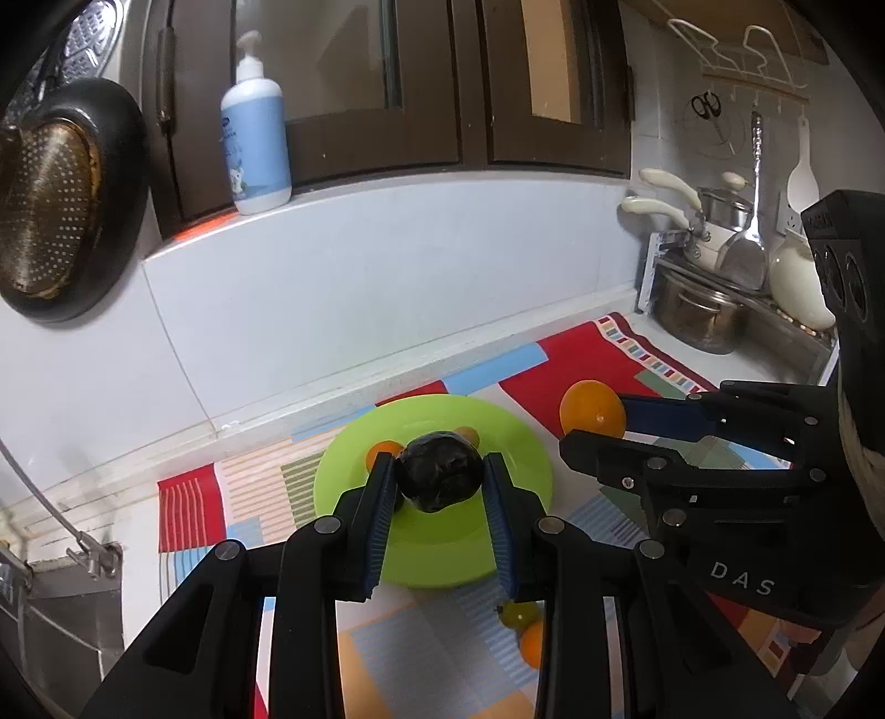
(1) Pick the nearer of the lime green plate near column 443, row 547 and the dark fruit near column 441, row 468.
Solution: dark fruit
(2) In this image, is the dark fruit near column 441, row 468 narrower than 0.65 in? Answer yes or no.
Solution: no
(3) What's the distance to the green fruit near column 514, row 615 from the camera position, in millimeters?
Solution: 188
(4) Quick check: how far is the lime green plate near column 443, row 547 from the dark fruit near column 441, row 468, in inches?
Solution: 7.3
